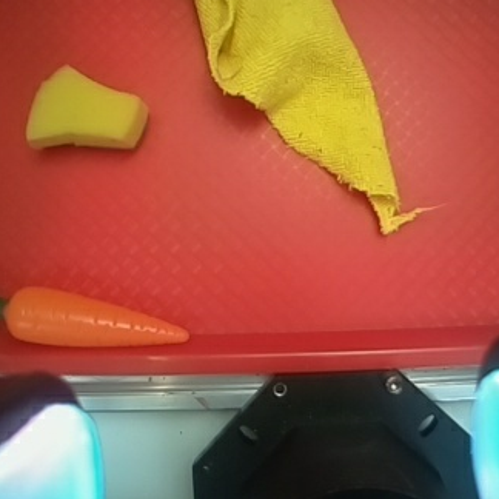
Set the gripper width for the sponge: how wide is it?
3.9 centimeters

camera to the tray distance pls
26.7 centimeters

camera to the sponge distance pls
27.8 centimeters

